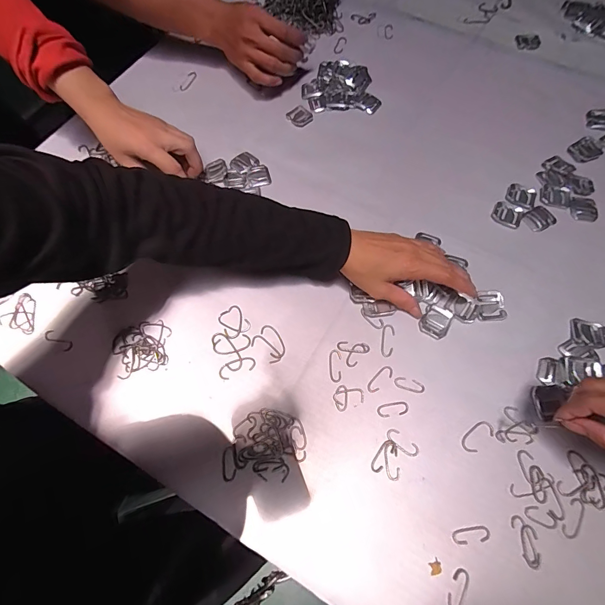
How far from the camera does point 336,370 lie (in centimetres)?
37.7

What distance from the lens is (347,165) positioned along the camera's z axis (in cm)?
48.9

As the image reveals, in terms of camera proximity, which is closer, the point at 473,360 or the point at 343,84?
the point at 473,360

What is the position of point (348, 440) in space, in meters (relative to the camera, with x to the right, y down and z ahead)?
(0.046, 0.137, 0.350)

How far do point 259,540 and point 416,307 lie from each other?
27.6cm

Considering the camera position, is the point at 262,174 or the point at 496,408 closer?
the point at 496,408

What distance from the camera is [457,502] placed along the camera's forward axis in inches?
12.87

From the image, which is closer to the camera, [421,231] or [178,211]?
[178,211]

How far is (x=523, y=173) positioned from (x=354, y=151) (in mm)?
223

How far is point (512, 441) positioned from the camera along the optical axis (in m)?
0.34

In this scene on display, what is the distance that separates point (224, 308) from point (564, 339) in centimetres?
37.4

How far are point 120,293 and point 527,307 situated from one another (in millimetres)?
468

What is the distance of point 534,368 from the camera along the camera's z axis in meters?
0.37

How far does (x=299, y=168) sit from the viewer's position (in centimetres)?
49.1

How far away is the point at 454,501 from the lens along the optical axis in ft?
1.07

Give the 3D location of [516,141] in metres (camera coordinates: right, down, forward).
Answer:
(0.296, -0.223, 0.489)

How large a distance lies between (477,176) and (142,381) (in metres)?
0.48

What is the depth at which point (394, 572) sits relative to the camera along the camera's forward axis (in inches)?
12.11

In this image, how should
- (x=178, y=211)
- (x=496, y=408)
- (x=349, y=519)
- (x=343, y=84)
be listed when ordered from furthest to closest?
(x=343, y=84)
(x=496, y=408)
(x=349, y=519)
(x=178, y=211)

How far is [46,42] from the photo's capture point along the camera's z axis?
1.247 ft

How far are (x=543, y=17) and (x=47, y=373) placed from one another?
2.934 feet

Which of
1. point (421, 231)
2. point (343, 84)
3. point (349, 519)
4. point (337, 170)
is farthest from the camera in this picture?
point (343, 84)

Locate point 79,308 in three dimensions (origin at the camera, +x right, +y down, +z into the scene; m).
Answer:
(-0.257, 0.007, 0.408)
